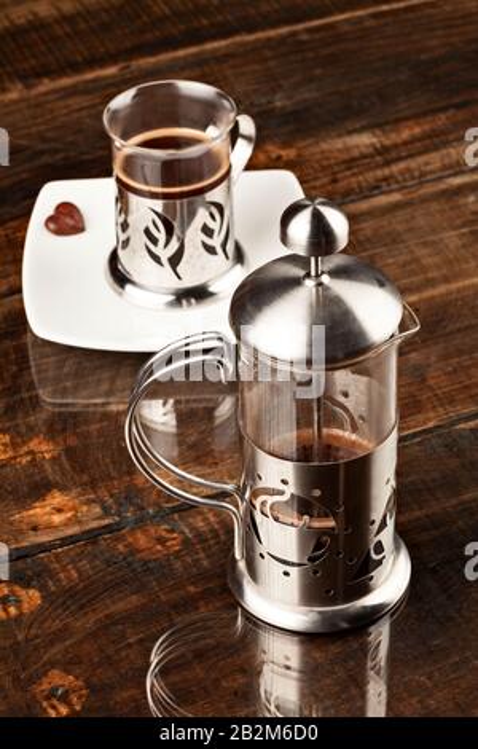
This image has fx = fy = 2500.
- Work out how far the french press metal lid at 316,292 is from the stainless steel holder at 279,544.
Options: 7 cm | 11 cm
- 11 cm
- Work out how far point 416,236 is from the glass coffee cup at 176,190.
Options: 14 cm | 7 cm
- 14 cm
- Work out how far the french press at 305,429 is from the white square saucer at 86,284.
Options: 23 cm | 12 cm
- 23 cm
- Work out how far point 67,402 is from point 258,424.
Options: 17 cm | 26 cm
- 17 cm
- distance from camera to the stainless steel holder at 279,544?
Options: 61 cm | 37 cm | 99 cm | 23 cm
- 99 cm
